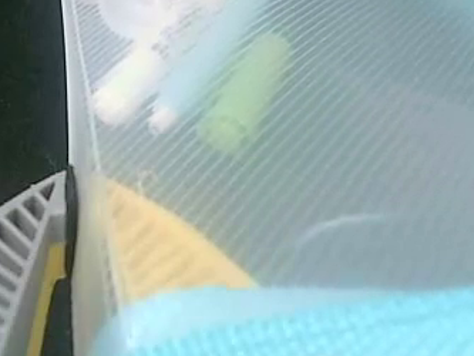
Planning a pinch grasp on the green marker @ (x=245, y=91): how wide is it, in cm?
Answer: 1.8 cm
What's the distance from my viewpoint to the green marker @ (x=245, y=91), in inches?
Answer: 9.0 in
